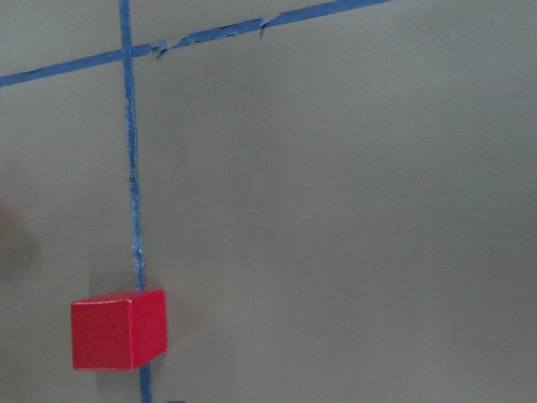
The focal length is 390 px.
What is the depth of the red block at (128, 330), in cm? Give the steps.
Actual size ≈ 6.7 cm
Opposite edges: (72, 333), (165, 329)
Apparent size = √((165 − 72)² + (333 − 329)²) = 93 px
Distance = focal length × actual size / apparent size = 390 × 6.7 / 93 = 28.1 cm
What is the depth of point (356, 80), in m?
0.300
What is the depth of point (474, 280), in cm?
27.1
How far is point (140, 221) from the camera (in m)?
0.332
